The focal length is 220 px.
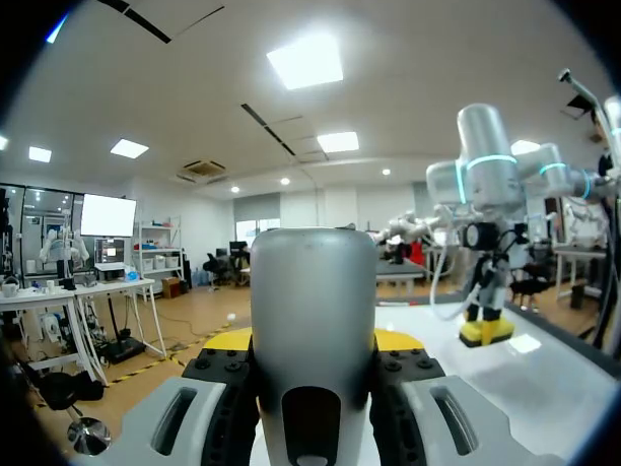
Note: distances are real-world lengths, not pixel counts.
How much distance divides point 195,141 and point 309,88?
1943 mm

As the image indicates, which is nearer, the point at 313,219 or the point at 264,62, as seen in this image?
the point at 264,62

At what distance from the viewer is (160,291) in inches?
140.34

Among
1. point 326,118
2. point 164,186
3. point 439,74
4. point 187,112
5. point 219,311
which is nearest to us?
point 439,74

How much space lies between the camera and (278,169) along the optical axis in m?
4.30

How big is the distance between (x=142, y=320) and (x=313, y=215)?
4.30 metres

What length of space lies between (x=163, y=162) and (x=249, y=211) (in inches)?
111.17

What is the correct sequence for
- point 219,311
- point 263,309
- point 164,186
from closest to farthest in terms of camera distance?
point 263,309
point 219,311
point 164,186

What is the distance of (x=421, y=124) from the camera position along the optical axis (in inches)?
100.04

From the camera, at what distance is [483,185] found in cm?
24.7

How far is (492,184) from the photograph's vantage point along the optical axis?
0.23 m

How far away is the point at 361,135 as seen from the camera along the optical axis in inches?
120.27

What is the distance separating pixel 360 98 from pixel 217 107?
1.70 meters

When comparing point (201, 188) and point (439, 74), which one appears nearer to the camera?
point (439, 74)

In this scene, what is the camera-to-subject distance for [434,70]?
1433 millimetres

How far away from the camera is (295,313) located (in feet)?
0.23

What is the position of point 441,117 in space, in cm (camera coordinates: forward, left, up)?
(225.2, -179.7, 162.4)

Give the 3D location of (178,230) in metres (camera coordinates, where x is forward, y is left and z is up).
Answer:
(4.384, 3.120, 0.065)

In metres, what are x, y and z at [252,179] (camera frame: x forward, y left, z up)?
(4.566, 1.300, 1.198)

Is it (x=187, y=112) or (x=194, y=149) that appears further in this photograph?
(x=194, y=149)

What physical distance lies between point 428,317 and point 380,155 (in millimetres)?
3786

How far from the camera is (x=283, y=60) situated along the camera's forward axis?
1.40 meters

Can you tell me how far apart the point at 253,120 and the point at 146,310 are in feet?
10.96
